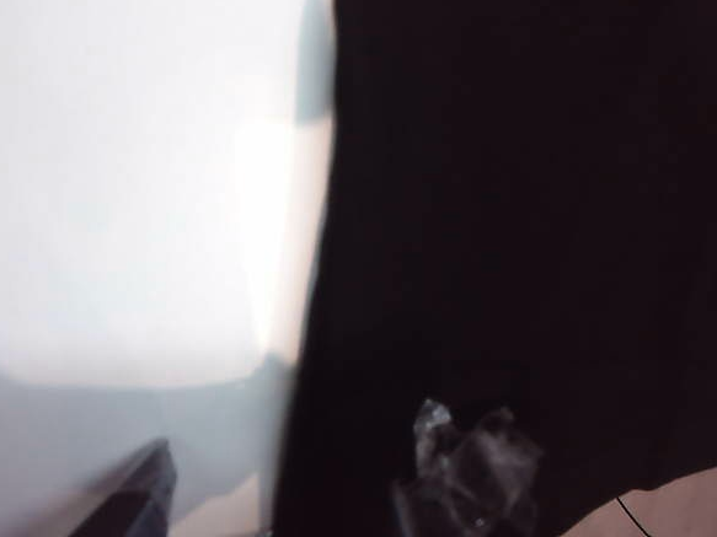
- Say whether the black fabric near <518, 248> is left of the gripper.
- No
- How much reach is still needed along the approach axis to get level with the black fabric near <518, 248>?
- 5.6 cm
